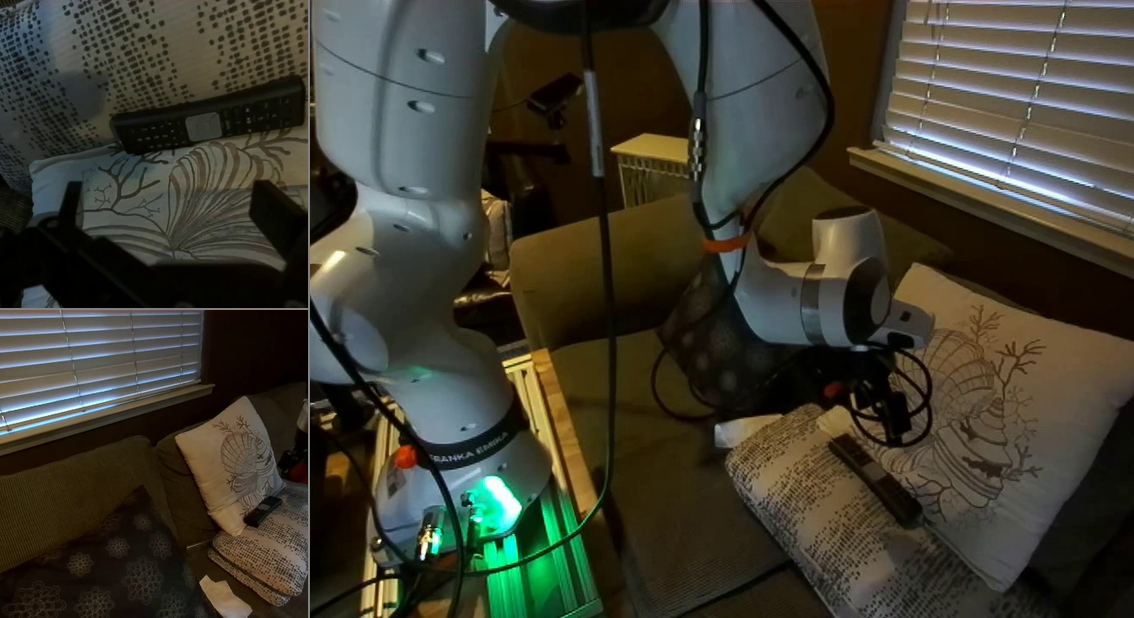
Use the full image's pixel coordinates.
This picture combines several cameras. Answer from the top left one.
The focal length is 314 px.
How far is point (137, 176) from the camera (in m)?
0.363
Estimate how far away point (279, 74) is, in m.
0.307
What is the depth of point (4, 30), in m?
0.353
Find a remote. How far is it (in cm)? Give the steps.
Location: (210, 116)
Edges: (119, 139), (304, 98)
Span in the image = √((304 - 119)² + (139 - 98)²) = 189 px
Physical span ≈ 19.5 cm
Distance = focal length · physical span / span in the image = 314 · 19.5 / 189 = 32.4 cm
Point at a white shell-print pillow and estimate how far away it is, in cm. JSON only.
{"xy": [125, 180], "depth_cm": 36.5}
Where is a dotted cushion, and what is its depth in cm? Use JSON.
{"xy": [125, 55], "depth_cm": 32.0}
